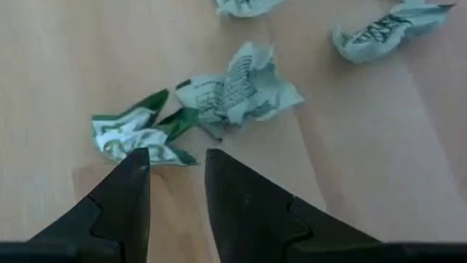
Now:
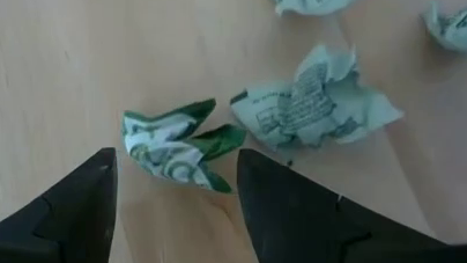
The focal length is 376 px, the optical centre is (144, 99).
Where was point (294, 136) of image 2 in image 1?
[224, 116]
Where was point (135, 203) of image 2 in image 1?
[88, 167]
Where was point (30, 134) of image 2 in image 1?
out of view
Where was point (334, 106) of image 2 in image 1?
[255, 91]
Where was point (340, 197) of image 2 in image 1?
on the gripper
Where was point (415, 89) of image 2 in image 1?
[322, 89]
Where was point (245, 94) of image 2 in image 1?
[189, 81]
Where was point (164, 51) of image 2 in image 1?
[125, 40]
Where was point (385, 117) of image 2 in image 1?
[292, 100]
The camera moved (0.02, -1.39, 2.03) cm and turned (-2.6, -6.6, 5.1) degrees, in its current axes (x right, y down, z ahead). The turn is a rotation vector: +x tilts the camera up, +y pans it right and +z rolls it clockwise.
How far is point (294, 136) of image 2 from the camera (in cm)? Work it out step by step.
In image 1: (224, 116)
Lens distortion: small
Without the rotation = (224, 116) rotated by (2.6, 6.6, -5.1) degrees = (271, 90)
Disparity in y = 90 - 136 = -46 px
Pixels from centre = 90 - 99 = -9 px
Depth = (focal length × move down - pixels from centre × move ahead) / disparity = (376 × (-1.39) - (-9) × 2.03) / (-46) = (-522.64 - (-18.27)) / (-46) = -504.37 / (-46) = 11.0 cm
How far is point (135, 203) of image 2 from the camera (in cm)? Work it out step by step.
In image 1: (88, 167)
Lens distortion: small
Without the rotation = (88, 167) rotated by (2.6, 6.6, -5.1) degrees = (137, 152)
Disparity in y = 152 - 203 = -51 px
Pixels from centre = 152 - 99 = 53 px
Depth = (focal length × move down - pixels from centre × move ahead) / disparity = (376 × (-1.39) - 53 × 2.03) / (-51) = (-522.64 - 107.59) / (-51) = -630.23 / (-51) = 12.4 cm
